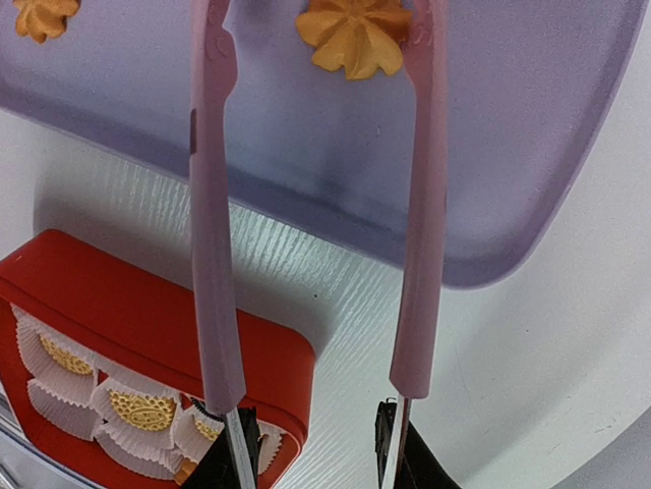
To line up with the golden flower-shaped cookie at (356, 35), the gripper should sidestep right.
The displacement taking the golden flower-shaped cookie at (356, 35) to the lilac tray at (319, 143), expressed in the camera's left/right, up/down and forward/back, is 13 mm to the left, 32 mm down and 29 mm forward.
